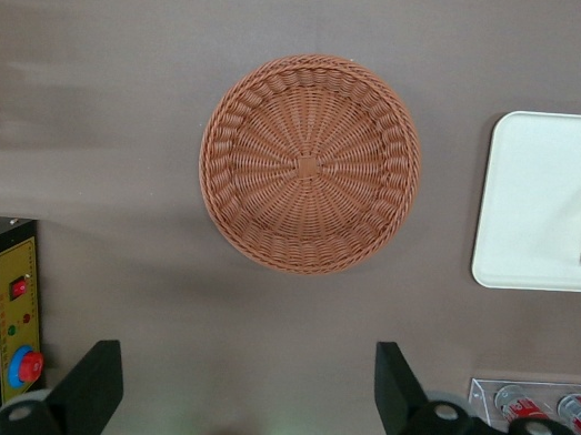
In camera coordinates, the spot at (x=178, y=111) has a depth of 61 cm.
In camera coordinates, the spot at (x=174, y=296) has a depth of 67 cm.
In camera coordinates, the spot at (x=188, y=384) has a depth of 70 cm.
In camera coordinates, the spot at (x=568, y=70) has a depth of 60 cm.
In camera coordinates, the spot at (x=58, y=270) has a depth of 66 cm.
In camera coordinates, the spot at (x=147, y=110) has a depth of 60 cm.
